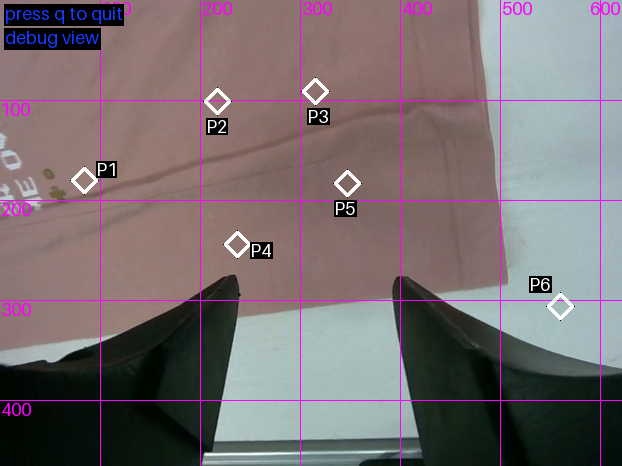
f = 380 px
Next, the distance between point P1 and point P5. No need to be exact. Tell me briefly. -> Estimated: 0.17m.
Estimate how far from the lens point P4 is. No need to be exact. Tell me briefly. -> Approximately 0.25m.
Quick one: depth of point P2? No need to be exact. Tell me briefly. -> Approximately 0.22m.
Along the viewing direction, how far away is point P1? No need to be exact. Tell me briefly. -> Looks like 0.25m.
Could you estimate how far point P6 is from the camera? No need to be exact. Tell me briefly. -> Depth: 0.24m.
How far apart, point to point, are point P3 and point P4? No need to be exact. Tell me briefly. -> Roughly 0.11m in a straight line.
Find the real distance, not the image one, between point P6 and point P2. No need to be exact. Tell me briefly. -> Just about 0.25m.
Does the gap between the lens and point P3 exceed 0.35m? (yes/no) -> No
